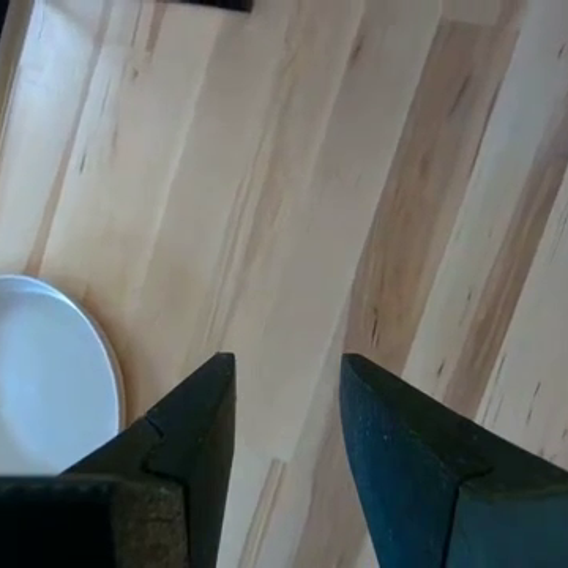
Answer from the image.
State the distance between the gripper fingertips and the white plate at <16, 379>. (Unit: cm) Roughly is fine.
34

